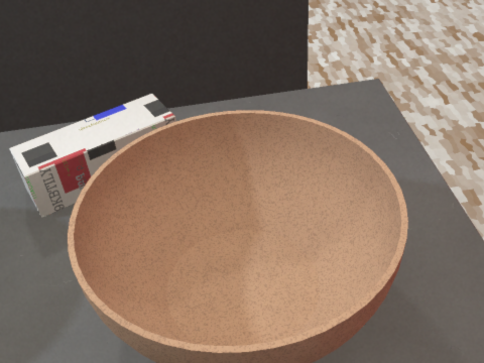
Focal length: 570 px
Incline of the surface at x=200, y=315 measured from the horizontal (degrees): 0
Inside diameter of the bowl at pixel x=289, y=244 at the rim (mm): 167
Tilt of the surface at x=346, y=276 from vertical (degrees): 46
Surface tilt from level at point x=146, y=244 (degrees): 45
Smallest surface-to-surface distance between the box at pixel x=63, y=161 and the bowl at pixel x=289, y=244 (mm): 51
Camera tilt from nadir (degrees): 49
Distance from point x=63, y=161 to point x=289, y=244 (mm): 163
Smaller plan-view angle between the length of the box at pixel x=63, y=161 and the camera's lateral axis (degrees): 33
